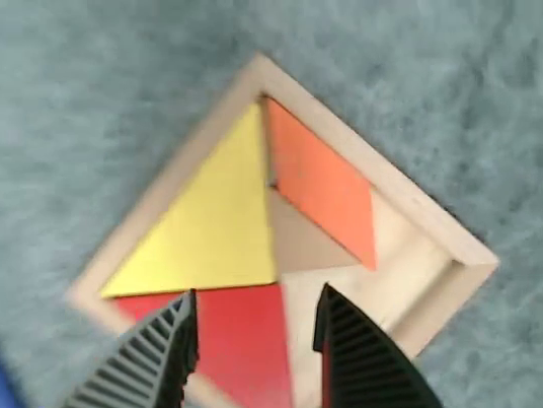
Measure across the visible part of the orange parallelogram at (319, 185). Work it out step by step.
Actual size ≈ 2.6 cm
Edges: (299, 210), (342, 158)
Size in the image = √((342 − 299)² + (210 − 158)²) = 67 px
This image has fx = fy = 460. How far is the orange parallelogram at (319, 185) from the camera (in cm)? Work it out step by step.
Depth = focal length × actual size ÷ size in the image = 460 × 2.6 ÷ 67 = 17.9 cm
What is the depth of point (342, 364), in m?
0.098
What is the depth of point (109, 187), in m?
0.188
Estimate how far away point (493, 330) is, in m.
0.189
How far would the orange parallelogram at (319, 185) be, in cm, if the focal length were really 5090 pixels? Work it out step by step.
Depth = focal length × actual size ÷ size in the image = 5090 × 2.6 ÷ 67 = 197.5 cm
